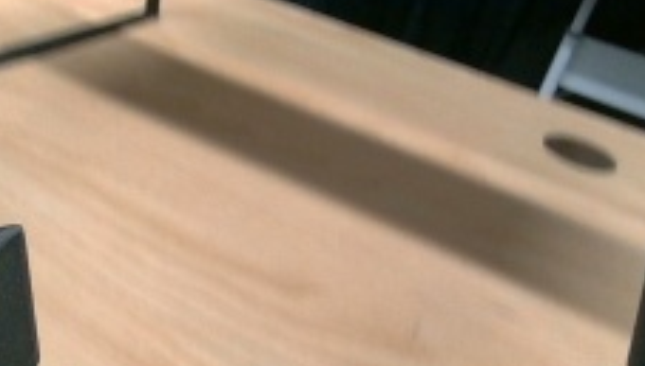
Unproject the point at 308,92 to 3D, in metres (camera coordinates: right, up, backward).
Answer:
(-0.008, 0.045, -0.307)

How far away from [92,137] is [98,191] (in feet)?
0.119

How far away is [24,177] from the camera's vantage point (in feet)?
0.646

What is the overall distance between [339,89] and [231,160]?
0.101 meters

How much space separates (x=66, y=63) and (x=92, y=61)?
1.3 cm

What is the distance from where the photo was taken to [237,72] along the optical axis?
30.9cm

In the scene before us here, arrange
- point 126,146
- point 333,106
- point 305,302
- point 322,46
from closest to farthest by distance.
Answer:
point 305,302, point 126,146, point 333,106, point 322,46

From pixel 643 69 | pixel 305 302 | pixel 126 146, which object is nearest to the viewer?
pixel 305 302

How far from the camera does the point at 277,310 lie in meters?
0.172

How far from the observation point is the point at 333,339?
0.168m

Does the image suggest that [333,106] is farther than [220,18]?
No

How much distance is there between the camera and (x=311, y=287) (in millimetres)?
184

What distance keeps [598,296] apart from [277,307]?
112 millimetres

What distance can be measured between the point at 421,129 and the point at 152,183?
0.456 feet

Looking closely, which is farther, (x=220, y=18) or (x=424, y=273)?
(x=220, y=18)

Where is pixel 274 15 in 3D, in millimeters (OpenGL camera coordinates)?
(-32, 109, -405)

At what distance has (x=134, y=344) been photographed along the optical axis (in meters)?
0.149

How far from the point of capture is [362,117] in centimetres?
29.5

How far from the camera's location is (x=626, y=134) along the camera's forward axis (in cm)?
35.1

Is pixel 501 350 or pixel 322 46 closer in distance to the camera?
pixel 501 350

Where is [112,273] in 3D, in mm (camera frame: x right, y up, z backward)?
(-59, -25, -168)

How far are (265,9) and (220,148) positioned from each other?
0.647 ft

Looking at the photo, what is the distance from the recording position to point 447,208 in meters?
0.239
